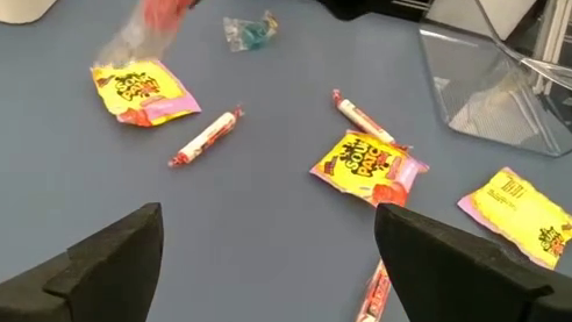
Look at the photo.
Would you disagree or agree that, from the camera's view, the yellow packet located at [507, 206] is not on the gripper's left?
=> Agree
As a diptych made by cutting this image in two, which panel shows the yellow packet located at [507, 206], right or left?
=> Right
